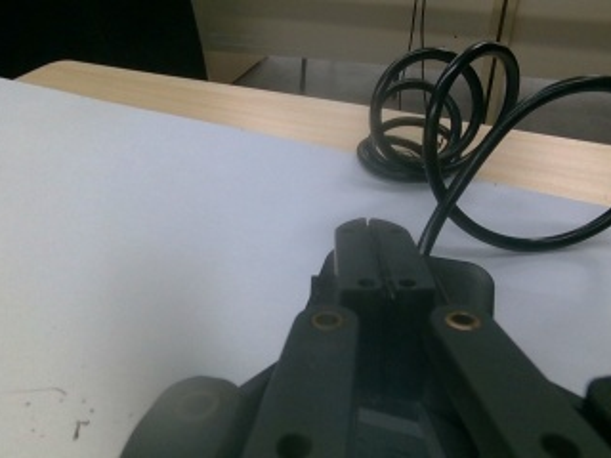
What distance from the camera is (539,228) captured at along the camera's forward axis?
0.227m

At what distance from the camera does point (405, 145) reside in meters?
0.316

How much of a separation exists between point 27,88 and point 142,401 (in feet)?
1.387

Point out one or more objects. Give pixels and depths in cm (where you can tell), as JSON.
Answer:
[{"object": "cable", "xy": [503, 124]}, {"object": "box", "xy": [470, 277], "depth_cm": 12.9}]

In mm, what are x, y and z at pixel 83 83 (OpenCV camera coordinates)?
(-262, -173, 505)

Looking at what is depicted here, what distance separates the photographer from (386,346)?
0.079 meters

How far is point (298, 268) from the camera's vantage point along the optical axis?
0.749ft

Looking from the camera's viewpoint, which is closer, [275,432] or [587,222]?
[275,432]

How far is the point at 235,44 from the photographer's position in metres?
1.598

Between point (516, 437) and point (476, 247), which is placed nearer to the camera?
point (516, 437)

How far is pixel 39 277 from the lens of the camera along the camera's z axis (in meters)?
0.249

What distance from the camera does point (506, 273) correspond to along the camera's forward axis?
20.7 cm

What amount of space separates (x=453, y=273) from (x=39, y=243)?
0.257 metres

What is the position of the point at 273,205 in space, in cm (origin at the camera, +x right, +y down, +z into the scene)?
(-2.0, -1.5, 26.9)

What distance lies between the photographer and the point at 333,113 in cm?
38.5

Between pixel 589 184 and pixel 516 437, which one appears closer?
pixel 516 437

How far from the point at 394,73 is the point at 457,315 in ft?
0.659

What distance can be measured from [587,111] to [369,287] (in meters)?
1.647
